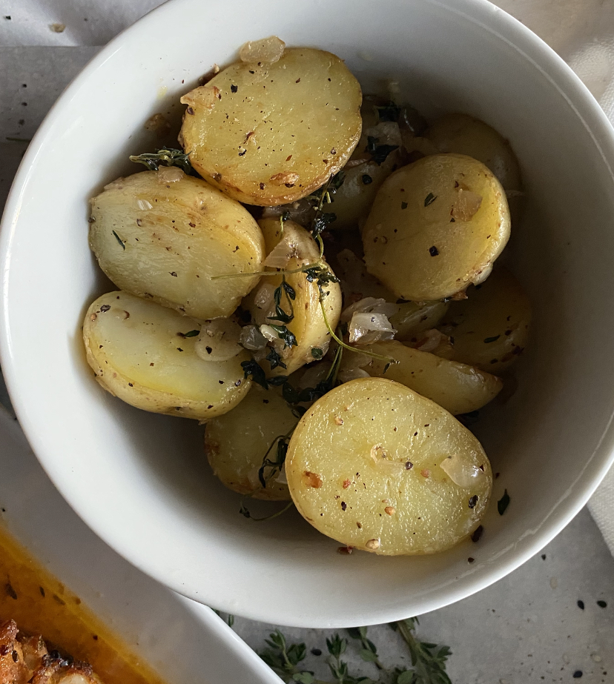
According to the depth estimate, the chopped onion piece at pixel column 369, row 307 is 10.3 inches from the camera.
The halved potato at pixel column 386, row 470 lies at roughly 9.9 inches from the camera.
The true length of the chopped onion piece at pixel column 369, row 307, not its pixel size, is 0.6 inches.
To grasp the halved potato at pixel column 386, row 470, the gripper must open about 1.6 inches.
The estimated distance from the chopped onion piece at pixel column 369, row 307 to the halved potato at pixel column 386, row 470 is 1.7 inches.
